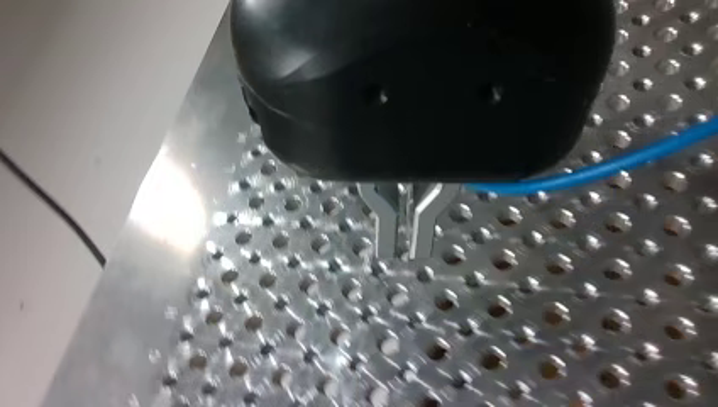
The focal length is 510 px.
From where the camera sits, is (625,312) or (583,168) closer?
(625,312)

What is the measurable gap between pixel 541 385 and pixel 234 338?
12.7 centimetres

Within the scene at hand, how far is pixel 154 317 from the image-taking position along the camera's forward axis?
0.243 meters

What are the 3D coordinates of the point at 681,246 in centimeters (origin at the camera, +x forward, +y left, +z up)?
(19.6, -12.0, -1.2)

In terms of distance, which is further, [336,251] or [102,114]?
[102,114]

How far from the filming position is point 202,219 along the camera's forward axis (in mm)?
263

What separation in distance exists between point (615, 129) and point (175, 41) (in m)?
1.532

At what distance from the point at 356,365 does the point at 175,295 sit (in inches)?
3.84

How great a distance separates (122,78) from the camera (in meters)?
1.497

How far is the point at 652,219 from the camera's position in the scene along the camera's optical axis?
20.3 cm

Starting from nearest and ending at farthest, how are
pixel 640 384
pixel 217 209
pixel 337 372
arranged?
pixel 640 384 < pixel 337 372 < pixel 217 209

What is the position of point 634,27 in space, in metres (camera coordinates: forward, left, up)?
(0.248, -0.130, 0.089)

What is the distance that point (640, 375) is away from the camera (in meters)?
0.180

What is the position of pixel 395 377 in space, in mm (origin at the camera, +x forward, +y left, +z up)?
(201, -13, -63)

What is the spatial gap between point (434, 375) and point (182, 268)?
5.22 inches

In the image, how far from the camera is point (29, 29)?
1.751 metres

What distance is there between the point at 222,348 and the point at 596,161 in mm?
180

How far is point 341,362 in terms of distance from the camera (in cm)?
21.0

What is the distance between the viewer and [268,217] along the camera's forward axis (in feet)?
0.832

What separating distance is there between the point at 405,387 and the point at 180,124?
0.199m

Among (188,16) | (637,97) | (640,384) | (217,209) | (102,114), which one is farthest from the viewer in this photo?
(188,16)

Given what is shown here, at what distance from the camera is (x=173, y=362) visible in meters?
0.229

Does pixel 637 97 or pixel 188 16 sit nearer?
pixel 637 97
